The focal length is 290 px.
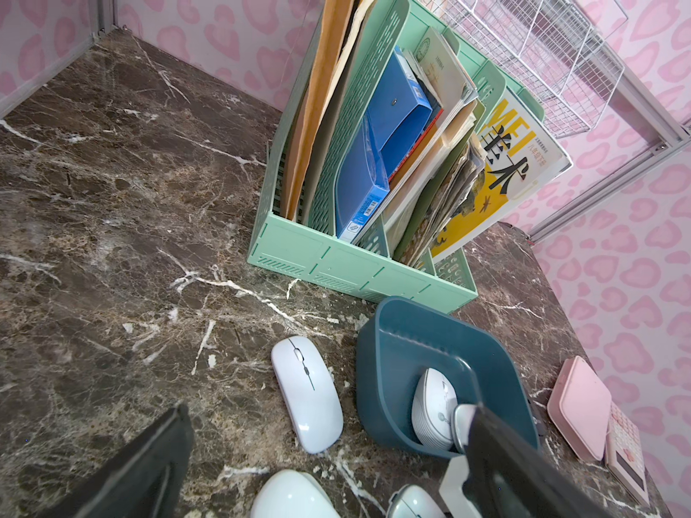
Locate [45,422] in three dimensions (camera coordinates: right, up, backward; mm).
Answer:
(-227, -116, -204)

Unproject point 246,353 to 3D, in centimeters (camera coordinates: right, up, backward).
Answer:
(-10.8, -9.6, -30.8)

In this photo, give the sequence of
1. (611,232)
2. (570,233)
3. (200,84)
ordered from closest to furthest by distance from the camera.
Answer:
(200,84) → (611,232) → (570,233)

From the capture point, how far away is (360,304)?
43.2 cm

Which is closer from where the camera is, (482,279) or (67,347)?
(67,347)

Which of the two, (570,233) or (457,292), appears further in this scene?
(570,233)

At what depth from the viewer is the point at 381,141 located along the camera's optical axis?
0.35 meters

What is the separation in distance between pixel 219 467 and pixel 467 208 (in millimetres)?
436

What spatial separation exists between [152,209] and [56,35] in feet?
1.12

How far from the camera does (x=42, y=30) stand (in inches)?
15.27

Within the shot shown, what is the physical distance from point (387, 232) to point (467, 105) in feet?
0.58

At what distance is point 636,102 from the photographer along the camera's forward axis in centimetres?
67.4

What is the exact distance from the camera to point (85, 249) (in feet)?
0.91

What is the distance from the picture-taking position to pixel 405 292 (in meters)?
0.43

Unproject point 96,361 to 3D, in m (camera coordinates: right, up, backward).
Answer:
(-0.217, -0.083, -0.238)

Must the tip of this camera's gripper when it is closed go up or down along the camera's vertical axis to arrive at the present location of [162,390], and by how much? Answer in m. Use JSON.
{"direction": "down", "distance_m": 0.061}

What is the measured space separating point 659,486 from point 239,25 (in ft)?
3.96

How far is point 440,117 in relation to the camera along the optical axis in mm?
328

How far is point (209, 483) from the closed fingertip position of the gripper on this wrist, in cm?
21.9

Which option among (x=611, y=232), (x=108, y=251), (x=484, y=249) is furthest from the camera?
(x=611, y=232)

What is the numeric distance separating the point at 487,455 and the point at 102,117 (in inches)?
20.67

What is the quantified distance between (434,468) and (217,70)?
2.408 feet

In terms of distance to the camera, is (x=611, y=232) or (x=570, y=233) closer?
(x=611, y=232)

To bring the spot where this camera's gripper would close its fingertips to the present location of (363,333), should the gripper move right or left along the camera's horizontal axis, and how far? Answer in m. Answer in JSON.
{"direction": "right", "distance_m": 0.027}

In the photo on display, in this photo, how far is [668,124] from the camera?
0.71 m

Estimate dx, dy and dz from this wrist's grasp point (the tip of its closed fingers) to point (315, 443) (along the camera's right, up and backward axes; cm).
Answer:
(-2.4, -11.9, -18.8)

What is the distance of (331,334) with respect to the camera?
377mm
